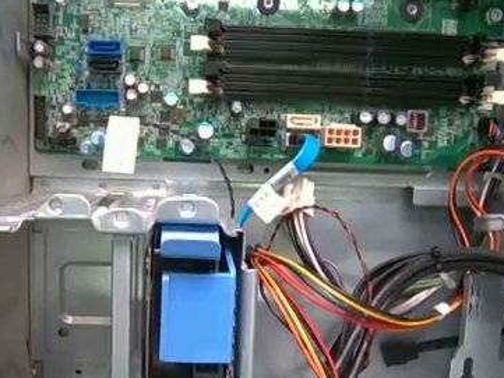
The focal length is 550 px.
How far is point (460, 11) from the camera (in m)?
0.29
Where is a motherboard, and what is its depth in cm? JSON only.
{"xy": [245, 18], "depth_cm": 28.4}
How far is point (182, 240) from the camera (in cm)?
14.9
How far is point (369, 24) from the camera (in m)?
0.29
